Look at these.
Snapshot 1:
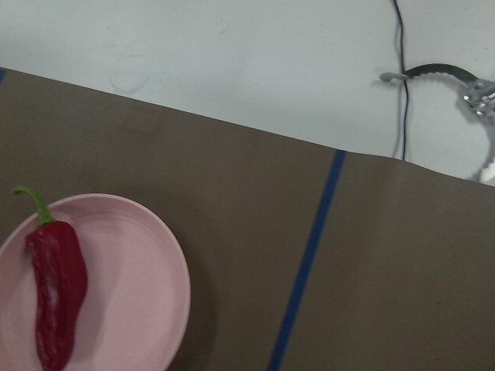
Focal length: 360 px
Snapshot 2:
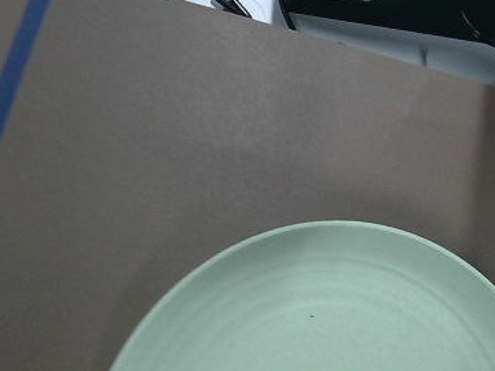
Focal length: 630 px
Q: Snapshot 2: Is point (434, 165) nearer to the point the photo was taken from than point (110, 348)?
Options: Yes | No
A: No
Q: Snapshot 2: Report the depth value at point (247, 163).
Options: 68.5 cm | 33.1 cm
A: 33.1 cm
